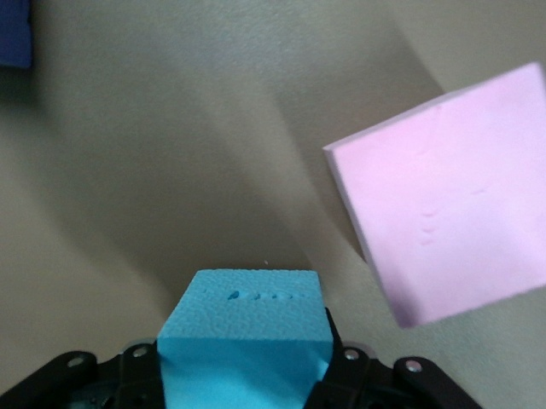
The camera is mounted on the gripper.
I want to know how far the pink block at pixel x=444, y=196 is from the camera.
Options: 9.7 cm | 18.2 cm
9.7 cm
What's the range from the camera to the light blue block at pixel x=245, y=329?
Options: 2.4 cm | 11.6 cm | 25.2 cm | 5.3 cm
11.6 cm
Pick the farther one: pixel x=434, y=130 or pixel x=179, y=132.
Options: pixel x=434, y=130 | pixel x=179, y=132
pixel x=179, y=132
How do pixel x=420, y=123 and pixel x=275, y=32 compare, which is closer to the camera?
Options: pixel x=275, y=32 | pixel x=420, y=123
pixel x=420, y=123
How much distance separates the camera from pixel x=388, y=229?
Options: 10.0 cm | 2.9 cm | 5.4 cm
10.0 cm
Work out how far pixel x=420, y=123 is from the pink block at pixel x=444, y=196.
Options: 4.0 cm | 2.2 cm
2.2 cm
